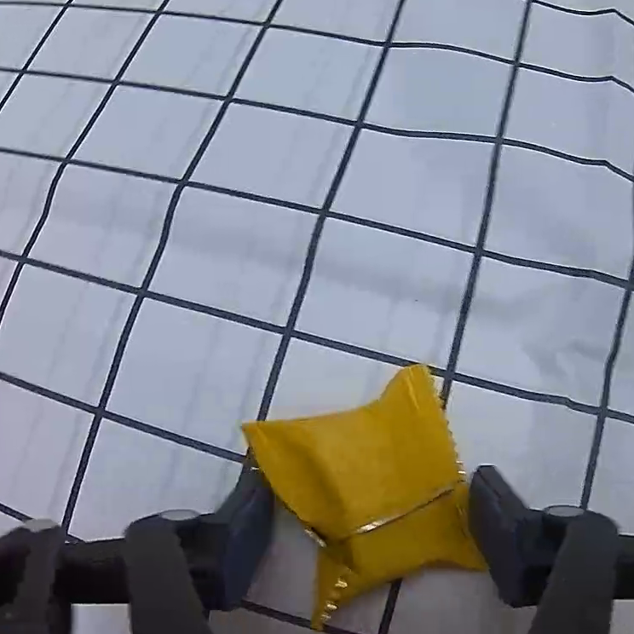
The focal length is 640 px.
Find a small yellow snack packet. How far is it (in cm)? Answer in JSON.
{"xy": [370, 472], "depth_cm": 15.2}
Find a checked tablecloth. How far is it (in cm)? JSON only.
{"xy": [378, 148], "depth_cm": 20.1}
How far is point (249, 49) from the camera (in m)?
0.21
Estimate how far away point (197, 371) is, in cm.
17.8
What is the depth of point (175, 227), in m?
0.19
